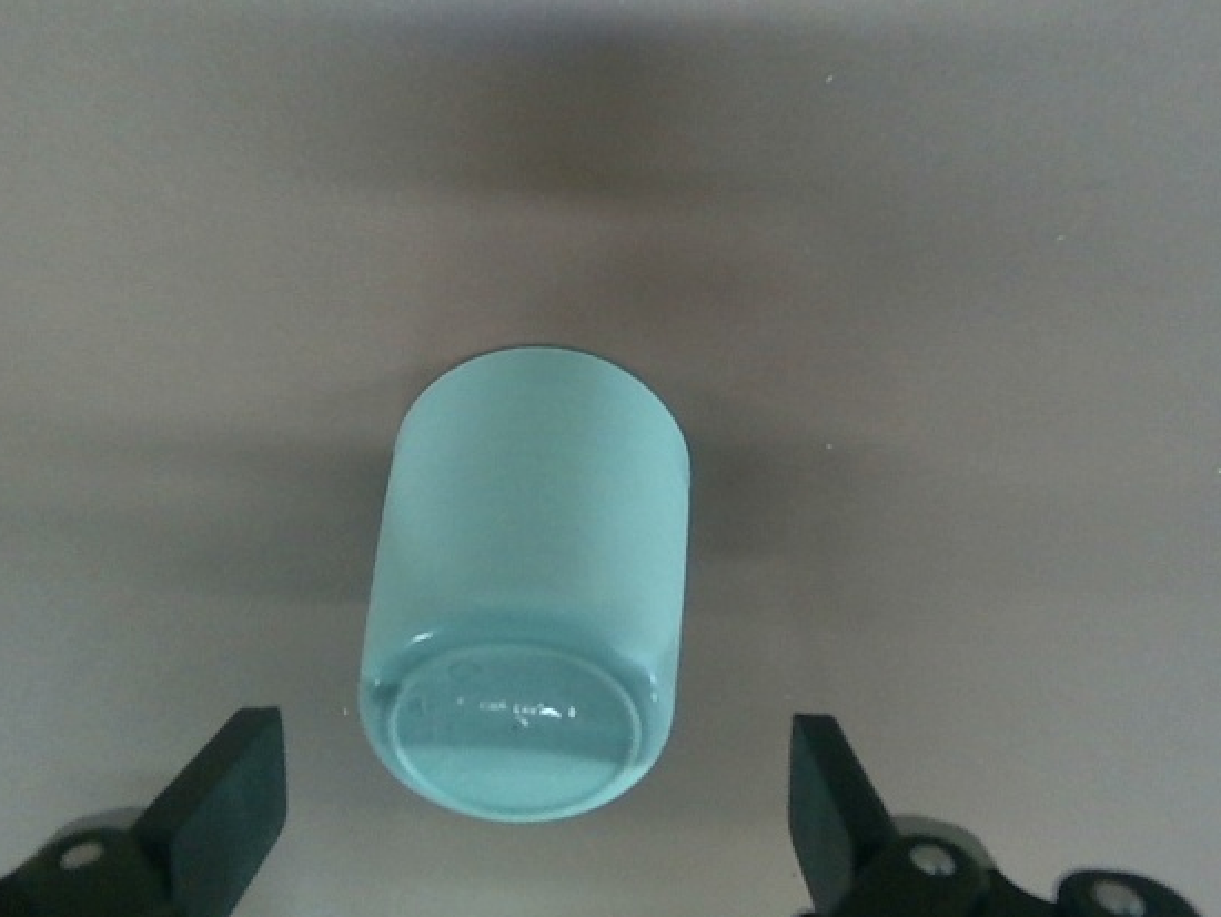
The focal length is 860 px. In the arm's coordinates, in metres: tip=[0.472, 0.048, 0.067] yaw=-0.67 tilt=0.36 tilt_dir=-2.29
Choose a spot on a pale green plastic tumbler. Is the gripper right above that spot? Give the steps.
Pale green plastic tumbler: pixel (520, 651)
Spot straight below the gripper: (546, 733)
Error right in the image ≈ -0.003 m
Error up in the image ≈ 0.031 m
Image right, in the arm's axes = (cos(yaw), sin(yaw)) = (cos(-0.67), sin(-0.67)) = (0.784, -0.621)
Image up, in the arm's axes = (-sin(yaw), cos(yaw)) = (0.621, 0.784)
Move = error right × image right + error up × image up = -0.003 × (0.784, -0.621) + 0.031 × (0.621, 0.784) = (0.017, 0.026) m
Target = tip + move = (0.472, 0.048) + (0.017, 0.026) = (0.489, 0.074) m
Distance to move = √(0.017² + 0.026²) = 0.031 m
Lined up (within 0.02 m)? 0.031 ≥ 0.02, so no
